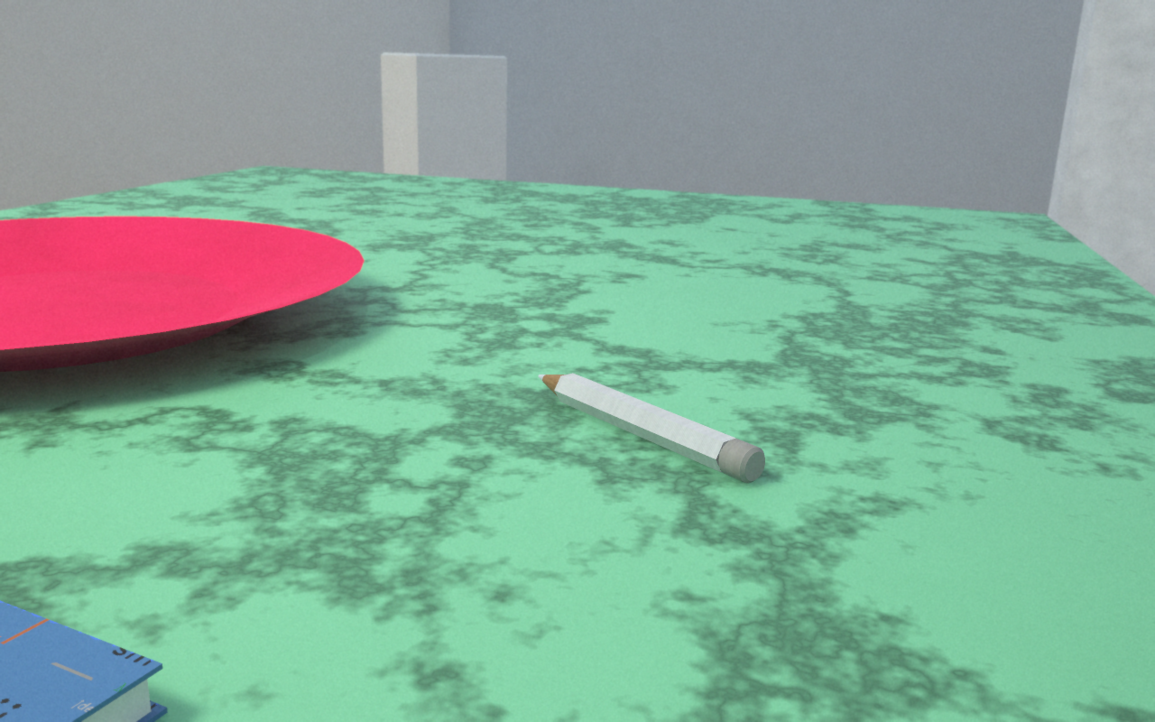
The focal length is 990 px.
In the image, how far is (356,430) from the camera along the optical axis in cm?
29.4

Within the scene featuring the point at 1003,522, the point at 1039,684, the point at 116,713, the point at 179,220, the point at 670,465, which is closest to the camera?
the point at 116,713

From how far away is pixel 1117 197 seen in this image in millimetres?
1458

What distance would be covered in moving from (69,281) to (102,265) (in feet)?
0.09

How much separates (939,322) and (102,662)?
372 millimetres

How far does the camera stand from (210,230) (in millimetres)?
504

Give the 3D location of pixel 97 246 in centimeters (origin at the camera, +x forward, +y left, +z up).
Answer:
(48.9, 23.8, 5.7)

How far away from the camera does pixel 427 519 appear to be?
23.9 cm

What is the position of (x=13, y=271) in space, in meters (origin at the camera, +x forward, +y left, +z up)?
(0.459, 0.263, 0.042)

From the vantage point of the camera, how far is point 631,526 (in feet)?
0.78

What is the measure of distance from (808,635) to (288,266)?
32.8cm

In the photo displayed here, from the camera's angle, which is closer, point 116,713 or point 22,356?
point 116,713

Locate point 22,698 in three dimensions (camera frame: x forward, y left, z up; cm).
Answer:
(15.4, 8.7, -5.3)

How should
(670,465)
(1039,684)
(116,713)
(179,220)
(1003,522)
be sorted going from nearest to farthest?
(116,713)
(1039,684)
(1003,522)
(670,465)
(179,220)

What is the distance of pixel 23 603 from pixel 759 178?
2.91 meters

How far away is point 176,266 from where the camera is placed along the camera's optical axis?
0.47 m

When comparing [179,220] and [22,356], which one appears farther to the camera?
[179,220]

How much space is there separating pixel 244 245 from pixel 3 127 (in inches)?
94.00

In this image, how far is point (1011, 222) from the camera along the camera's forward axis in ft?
2.42

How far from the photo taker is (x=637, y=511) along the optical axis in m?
0.25

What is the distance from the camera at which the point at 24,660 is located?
16.4cm

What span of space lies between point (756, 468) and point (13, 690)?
0.577ft

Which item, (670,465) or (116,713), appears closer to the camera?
(116,713)
